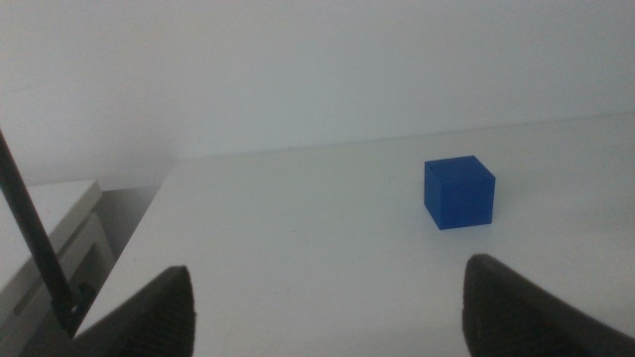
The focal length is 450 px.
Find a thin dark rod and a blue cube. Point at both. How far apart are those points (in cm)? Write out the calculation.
Thin dark rod: pixel (14, 188), depth ≈ 41.2 cm
Blue cube: pixel (459, 179), depth ≈ 41.7 cm
Offset across the image ≈ 40.8 cm
Depth offset = 41.7 - 41.2 = 0.5 cm
Distance = √(offset across the image² + depth offset²) = √(40.8² + 0.5²) = 40.8 cm
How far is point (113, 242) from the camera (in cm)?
72.0
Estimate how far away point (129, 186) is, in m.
0.68
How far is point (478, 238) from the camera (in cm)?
41.9
